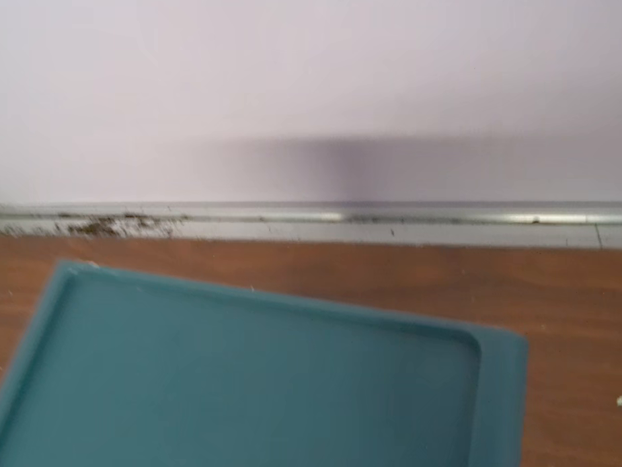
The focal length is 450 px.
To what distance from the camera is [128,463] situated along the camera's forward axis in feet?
0.473

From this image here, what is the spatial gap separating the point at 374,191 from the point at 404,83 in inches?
4.08

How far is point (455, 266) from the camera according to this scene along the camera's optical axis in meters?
0.406

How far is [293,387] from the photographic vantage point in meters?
0.150

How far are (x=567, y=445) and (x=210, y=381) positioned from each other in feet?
0.931

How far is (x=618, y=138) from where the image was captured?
30.5 centimetres

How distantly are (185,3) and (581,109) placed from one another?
23.8cm

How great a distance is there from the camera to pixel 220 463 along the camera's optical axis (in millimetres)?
141

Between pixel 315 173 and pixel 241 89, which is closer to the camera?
pixel 241 89

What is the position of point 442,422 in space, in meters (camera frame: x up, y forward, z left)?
(-0.055, 0.139, -0.041)

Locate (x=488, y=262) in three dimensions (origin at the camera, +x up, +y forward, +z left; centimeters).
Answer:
(-2.5, 40.2, -15.1)

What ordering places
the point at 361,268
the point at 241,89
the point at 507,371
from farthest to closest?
the point at 361,268, the point at 241,89, the point at 507,371

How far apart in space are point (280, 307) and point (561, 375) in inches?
10.83

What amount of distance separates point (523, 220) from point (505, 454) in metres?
0.302

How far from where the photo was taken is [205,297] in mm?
172

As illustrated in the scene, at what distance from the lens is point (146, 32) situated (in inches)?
11.21

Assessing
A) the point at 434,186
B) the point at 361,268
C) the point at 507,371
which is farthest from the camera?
the point at 361,268

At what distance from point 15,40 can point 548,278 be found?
0.430 meters

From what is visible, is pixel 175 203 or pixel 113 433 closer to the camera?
pixel 113 433

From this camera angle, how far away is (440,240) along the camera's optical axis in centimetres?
42.0

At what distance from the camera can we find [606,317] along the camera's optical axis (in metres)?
0.361

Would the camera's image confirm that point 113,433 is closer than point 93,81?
Yes

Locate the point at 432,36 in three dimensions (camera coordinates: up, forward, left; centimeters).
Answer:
(9.8, 26.4, -6.5)
